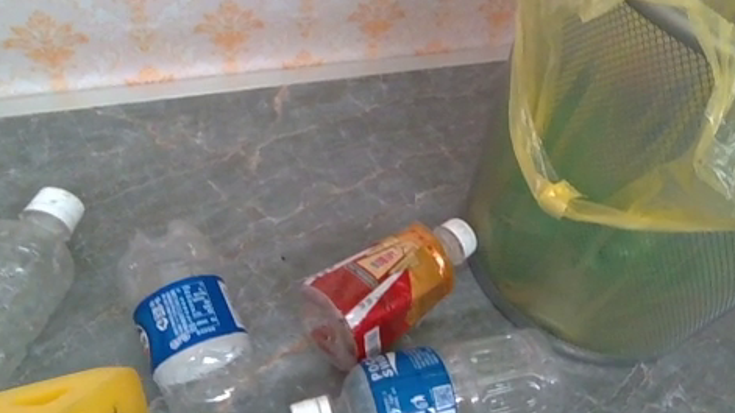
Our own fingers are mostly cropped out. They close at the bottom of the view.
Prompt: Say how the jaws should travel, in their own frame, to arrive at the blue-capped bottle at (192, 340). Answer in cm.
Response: left: 13.9 centimeters, then down: 16.4 centimeters, then forward: 19.6 centimeters

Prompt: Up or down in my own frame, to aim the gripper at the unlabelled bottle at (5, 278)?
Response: down

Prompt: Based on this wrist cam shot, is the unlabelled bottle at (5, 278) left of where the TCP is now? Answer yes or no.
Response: yes

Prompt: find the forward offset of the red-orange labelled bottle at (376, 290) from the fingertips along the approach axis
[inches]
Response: 9.4 inches

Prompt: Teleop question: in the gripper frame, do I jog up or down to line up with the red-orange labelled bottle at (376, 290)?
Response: down

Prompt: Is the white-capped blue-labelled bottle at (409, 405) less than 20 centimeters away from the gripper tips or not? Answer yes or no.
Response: no

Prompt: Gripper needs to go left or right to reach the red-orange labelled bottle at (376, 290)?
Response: left

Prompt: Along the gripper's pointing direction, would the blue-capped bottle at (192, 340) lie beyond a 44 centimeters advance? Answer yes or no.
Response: no

